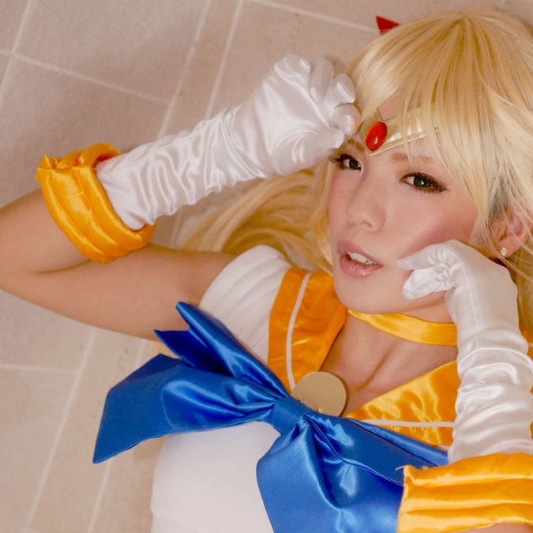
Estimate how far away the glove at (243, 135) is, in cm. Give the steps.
Edges: (116, 215), (351, 82)
Physical size ≈ 22.3 cm
Apparent size = √((351 − 116)² + (215 − 82)²) = 270 px
Focal length ≈ 1420 px
Depth = focal length × physical size / apparent size = 1420 × 22.3 / 270 = 117.3 cm
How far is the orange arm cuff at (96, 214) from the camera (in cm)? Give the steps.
Edges: (70, 152), (120, 258)
Physical size ≈ 10.1 cm
Apparent size = √((120 − 70)² + (258 − 152)²) = 117 px
Depth = focal length × physical size / apparent size = 1420 × 10.1 / 117 = 122.6 cm
